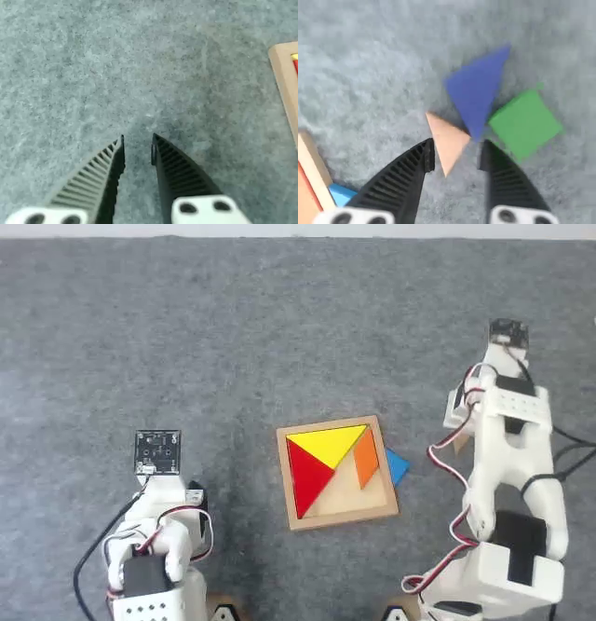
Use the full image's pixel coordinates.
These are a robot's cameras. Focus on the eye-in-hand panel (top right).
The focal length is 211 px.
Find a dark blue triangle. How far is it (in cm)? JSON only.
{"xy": [478, 93], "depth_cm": 14.1}
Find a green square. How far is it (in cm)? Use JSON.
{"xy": [524, 123], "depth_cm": 13.9}
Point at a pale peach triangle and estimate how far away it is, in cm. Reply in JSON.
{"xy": [448, 140], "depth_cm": 14.9}
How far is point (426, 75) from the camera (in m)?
0.145
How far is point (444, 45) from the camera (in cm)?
14.1
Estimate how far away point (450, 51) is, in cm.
14.1
